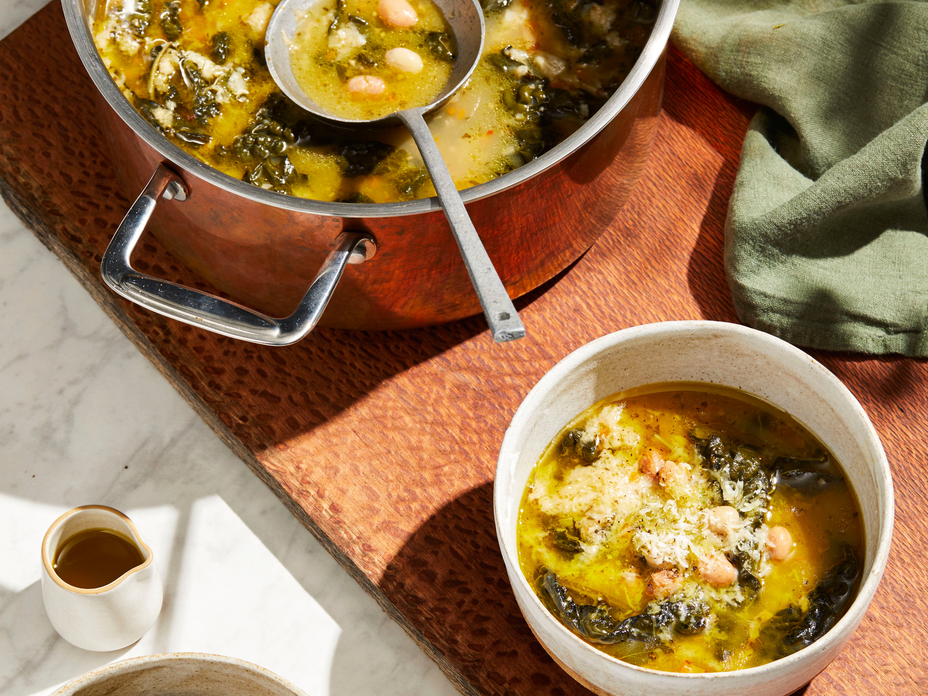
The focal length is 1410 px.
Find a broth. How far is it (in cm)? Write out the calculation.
Position in the image: (690, 529)
Edges: (523, 504), (860, 557)
Size in pixels = sqrt((860 - 523)^2 + (557 - 504)^2) = 341 px
Physical size ≈ 14.3 cm
Distance = focal length * physical size / size in pixels = 1410 * 14.3 / 341 = 59.1 cm
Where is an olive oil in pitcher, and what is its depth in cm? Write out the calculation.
Position in the image: (96, 558)
Edges: (53, 565), (140, 550)
Size in pixels = sqrt((140 - 53)^2 + (565 - 550)^2) = 88 px
Physical size ≈ 4.0 cm
Distance = focal length * physical size / size in pixels = 1410 * 4.0 / 88 = 64.1 cm
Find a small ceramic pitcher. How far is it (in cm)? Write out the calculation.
Position in the image: (107, 601)
Edges: (75, 509), (118, 648)
Size in pixels = sqrt((118 - 75)^2 + (648 - 509)^2) = 145 px
Physical size ≈ 6.4 cm
Distance = focal length * physical size / size in pixels = 1410 * 6.4 / 145 = 62.2 cm
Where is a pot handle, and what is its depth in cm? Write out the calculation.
Position in the image: (208, 302)
Edges: (104, 254), (327, 301)
Size in pixels = sqrt((327 - 104)^2 + (301 - 254)^2) = 228 px
Physical size ≈ 9.2 cm
Distance = focal length * physical size / size in pixels = 1410 * 9.2 / 228 = 56.9 cm
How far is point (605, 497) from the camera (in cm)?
60.2
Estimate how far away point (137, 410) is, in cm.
71.3
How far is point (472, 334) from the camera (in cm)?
69.0
